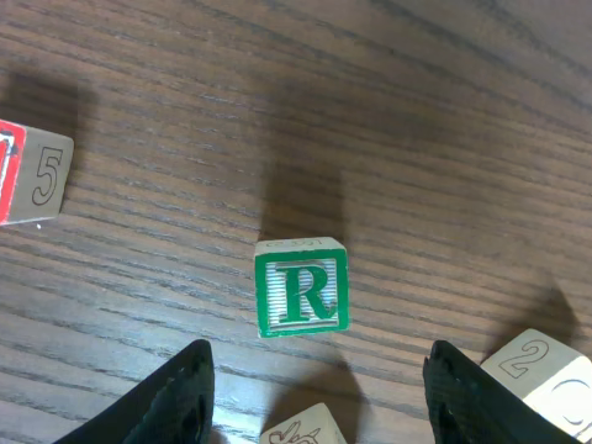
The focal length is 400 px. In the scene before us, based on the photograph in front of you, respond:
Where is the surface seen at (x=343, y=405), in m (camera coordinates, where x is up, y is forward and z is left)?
(-0.076, 0.164, -0.020)

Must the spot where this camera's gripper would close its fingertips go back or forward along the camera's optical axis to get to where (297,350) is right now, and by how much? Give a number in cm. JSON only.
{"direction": "forward", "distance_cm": 6.6}

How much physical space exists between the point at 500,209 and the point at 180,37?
0.143 metres

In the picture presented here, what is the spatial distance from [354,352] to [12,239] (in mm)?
136

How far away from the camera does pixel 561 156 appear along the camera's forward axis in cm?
16.3

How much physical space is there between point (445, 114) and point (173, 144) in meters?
0.107

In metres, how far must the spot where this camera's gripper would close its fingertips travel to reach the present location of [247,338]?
0.069

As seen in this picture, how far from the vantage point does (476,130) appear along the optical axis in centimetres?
16.0

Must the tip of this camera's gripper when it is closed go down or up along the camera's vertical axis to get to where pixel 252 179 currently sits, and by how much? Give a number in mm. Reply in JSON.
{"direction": "up", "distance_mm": 50}

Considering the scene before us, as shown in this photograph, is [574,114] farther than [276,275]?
Yes

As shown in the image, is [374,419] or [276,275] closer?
[276,275]

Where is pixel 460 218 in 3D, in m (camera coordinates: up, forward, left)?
(0.001, 0.162, -0.068)

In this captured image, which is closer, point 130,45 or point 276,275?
point 276,275

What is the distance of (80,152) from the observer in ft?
0.492

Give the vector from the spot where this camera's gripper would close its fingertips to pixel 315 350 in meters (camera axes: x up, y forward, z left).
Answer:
(-0.018, 0.066, -0.004)

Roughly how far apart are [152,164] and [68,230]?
0.039 m

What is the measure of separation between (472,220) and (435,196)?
19 millimetres

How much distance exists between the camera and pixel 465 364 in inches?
3.01

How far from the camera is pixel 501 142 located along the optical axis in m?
0.161

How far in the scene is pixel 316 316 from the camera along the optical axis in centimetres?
12.9

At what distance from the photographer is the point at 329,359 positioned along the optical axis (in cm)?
16.2

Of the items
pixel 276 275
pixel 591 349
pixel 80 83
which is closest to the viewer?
pixel 276 275

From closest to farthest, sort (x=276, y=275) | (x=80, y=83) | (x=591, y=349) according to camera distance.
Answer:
(x=276, y=275) < (x=80, y=83) < (x=591, y=349)

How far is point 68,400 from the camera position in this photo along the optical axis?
15.6cm

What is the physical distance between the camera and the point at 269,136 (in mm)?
154

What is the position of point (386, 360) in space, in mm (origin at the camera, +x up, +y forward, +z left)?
(-58, 164, -38)

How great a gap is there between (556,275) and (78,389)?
7.90 inches
